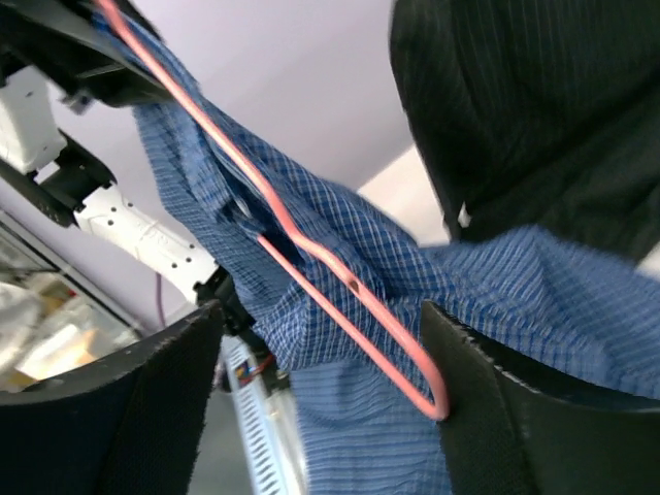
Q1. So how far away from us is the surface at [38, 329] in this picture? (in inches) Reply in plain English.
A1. The surface at [38, 329] has a depth from the camera of 50.2 in.

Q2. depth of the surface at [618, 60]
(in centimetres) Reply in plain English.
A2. The distance between the lens and the surface at [618, 60] is 45.6 cm.

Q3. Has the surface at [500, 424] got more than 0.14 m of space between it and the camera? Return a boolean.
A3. False

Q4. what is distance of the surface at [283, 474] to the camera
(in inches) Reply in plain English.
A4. The camera sees the surface at [283, 474] at a depth of 17.4 in.

